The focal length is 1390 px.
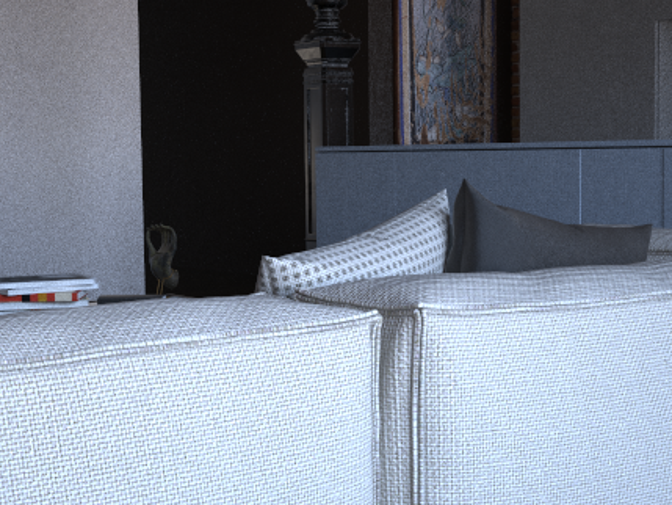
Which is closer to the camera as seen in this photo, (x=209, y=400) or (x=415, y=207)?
(x=209, y=400)

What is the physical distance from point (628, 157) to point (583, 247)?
6.23 ft

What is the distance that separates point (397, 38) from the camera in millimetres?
8164

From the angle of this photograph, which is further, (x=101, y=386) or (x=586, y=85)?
(x=586, y=85)

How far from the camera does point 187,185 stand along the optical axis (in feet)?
32.4

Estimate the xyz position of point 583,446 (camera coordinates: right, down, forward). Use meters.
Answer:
(0.31, 0.25, 1.80)

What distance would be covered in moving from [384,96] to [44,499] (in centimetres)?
695

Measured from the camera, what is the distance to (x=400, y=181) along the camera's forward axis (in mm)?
4915

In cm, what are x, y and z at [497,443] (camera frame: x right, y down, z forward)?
(20, 23, 172)

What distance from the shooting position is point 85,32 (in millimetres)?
7030

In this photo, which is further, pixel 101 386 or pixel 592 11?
pixel 592 11

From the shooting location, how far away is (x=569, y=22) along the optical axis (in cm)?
739

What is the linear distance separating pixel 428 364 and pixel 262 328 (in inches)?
9.3

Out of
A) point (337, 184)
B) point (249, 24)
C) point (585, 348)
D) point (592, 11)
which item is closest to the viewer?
point (585, 348)

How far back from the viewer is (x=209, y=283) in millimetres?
8742

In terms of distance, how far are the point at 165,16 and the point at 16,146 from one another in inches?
134

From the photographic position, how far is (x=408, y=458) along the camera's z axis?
1697mm

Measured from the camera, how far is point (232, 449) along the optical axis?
1502 millimetres

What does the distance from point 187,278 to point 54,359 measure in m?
7.70

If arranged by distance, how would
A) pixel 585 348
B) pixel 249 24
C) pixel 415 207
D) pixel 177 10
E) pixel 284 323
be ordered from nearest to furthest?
pixel 284 323
pixel 585 348
pixel 415 207
pixel 249 24
pixel 177 10

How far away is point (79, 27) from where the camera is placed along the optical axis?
7.01 meters

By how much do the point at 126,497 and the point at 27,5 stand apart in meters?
5.77

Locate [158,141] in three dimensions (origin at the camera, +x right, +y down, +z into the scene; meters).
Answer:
(-1.31, -0.81, 10.17)
